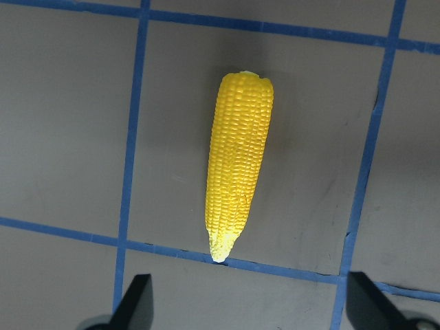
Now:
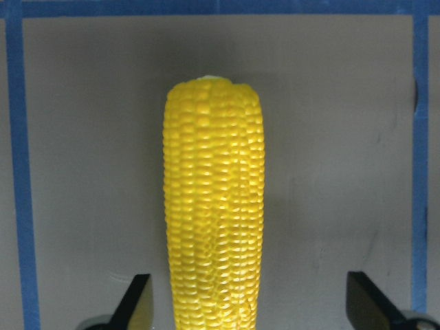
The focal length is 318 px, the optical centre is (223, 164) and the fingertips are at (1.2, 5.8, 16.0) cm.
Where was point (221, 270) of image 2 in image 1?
[234, 175]
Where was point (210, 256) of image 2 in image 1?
[229, 167]
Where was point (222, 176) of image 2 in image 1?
[243, 126]
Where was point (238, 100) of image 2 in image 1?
[259, 87]
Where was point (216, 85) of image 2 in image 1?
[249, 78]
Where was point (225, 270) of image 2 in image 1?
[236, 175]
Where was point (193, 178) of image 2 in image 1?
[228, 125]
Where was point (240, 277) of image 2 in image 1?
[243, 181]
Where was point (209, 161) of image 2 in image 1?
[237, 117]
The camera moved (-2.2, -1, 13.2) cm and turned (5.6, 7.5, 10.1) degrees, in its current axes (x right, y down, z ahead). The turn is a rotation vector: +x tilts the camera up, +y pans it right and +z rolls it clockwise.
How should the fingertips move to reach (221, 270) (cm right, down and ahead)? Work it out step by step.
Same point in image 1: (234, 175)
Lens distortion: small
With the camera's turn undone = (234, 175) rotated by (-5.6, -7.5, -10.1) degrees = (197, 208)
Shift in y = 208 - 270 = -62 px
Pixels from centre = 208 - 164 = 44 px
Depth = (focal length × move down - pixels from centre × move ahead) / shift = (318 × (-1) - 44 × 13.2) / (-62) = (-318 - 580.8) / (-62) = -898.8 / (-62) = 14.5 cm
Right of the camera = (x - centre x) × depth / focal length = (221 - 223) × 14.5 / 318 = -0.1 cm
Down from the camera = (y - centre y) × depth / focal length = (270 - 164) × 14.5 / 318 = 4.8 cm
From the fingertips = (right, down, depth) - fingertips = (-0.1, 4.8, 14.5) - (1.2, 5.8, 16.0) = (-1.3, -1.0, -1.5) cm
Between the fingers? maybe
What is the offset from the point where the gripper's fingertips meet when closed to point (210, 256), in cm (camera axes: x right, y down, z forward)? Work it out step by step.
Same point in image 1: (229, 167)
Lens distortion: small
With the camera's turn undone = (229, 167) rotated by (-5.6, -7.5, -10.1) degrees = (191, 201)
Shift in y = 201 - 256 = -55 px
Pixels from centre = 201 - 164 = 37 px
Depth = (focal length × move down - pixels from centre × move ahead) / shift = (318 × (-1) - 37 × 13.2) / (-55) = (-318 - 488.4) / (-55) = -806.4 / (-55) = 14.7 cm
Right of the camera = (x - centre x) × depth / focal length = (210 - 223) × 14.7 / 318 = -0.6 cm
Down from the camera = (y - centre y) × depth / focal length = (256 - 164) × 14.7 / 318 = 4.3 cm
From the fingertips = (right, down, depth) - fingertips = (-0.6, 4.3, 14.7) - (1.2, 5.8, 16.0) = (-1.8, -1.5, -1.3) cm
Between the fingers? maybe
